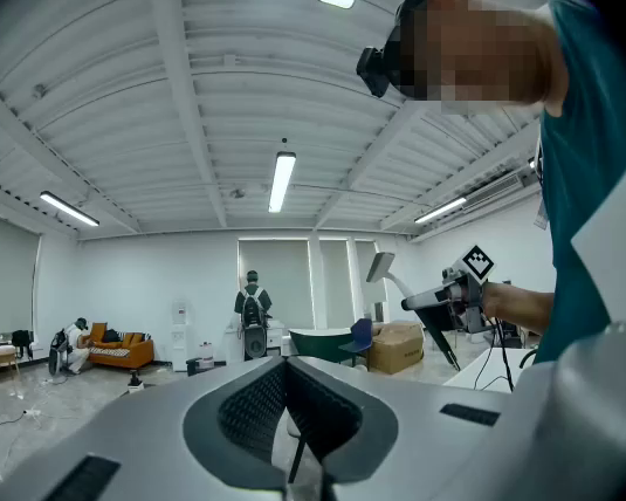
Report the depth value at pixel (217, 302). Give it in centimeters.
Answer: 309.3 centimeters, roughly.
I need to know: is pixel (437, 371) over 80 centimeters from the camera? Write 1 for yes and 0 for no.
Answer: 1
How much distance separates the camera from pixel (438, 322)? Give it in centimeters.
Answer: Somewhere near 30.8 centimeters.
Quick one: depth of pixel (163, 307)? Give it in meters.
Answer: Roughly 2.668 meters from the viewpoint.
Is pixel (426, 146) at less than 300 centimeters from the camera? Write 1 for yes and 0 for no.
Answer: 1
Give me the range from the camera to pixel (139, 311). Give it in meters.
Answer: Depth: 2.443 meters.
